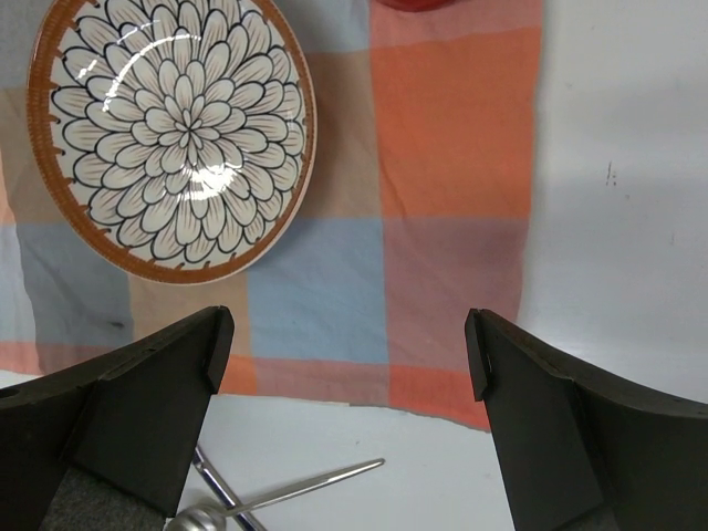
[request] Give me the depth of point column 238, row 259.
[reply] 28.7 cm
[request] Compute the depth of point column 467, row 413 in camera coordinates.
[reply] 29.3 cm
[request] What depth would a depth sensor at the camera report for point column 143, row 147?
[reply] 30.9 cm
